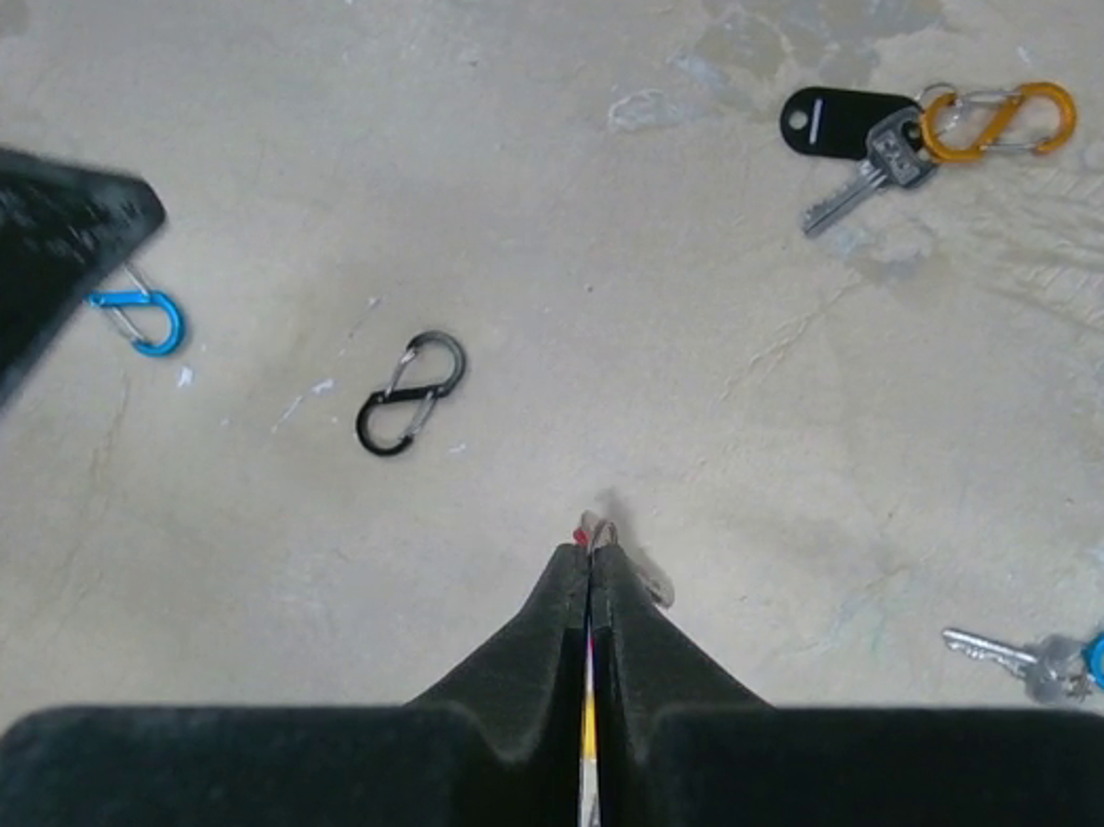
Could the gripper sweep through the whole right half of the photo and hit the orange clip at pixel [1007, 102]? yes
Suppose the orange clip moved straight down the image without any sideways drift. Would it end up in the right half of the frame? yes
